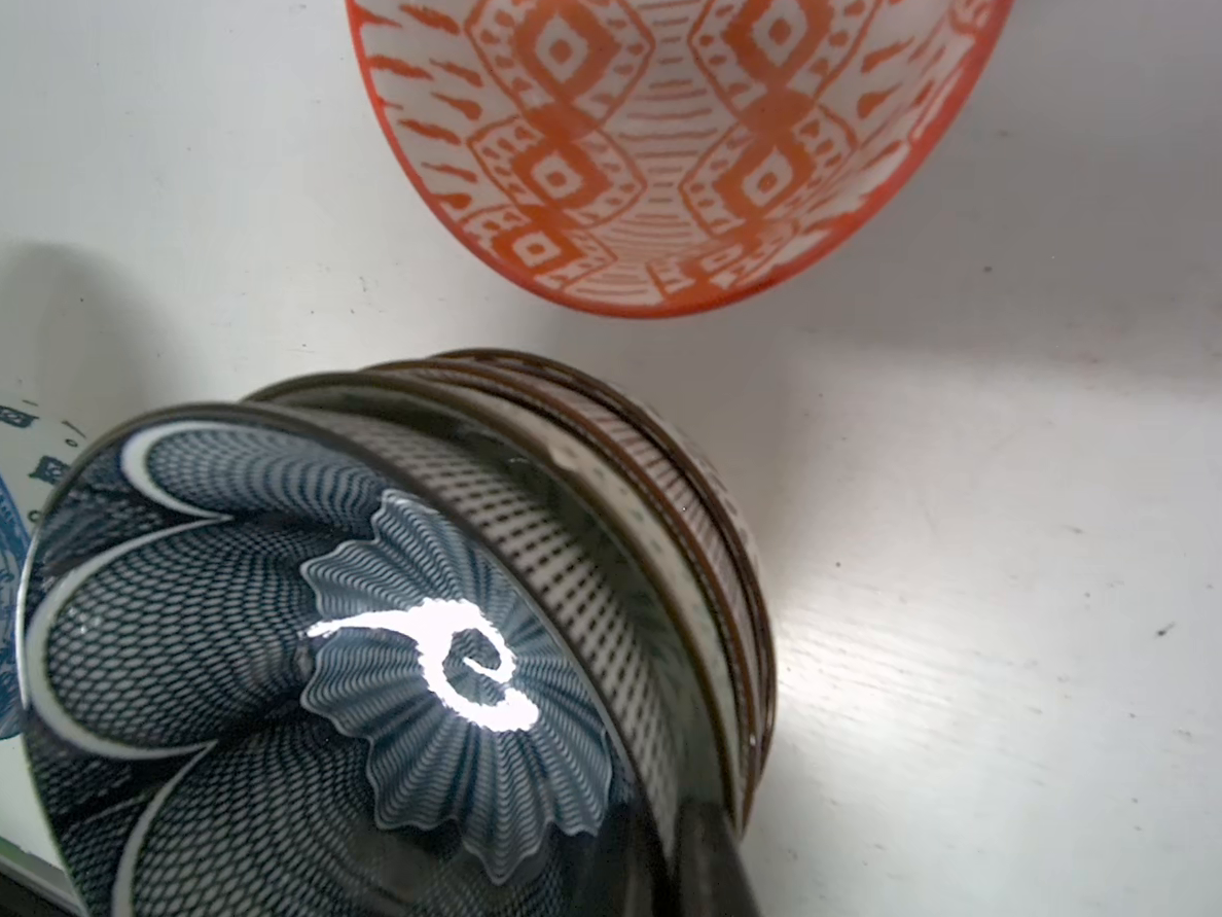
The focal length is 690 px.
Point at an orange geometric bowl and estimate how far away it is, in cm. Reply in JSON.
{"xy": [675, 31], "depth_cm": 15.5}
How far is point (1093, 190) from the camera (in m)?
0.14
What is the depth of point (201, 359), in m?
0.24
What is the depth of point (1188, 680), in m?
0.15
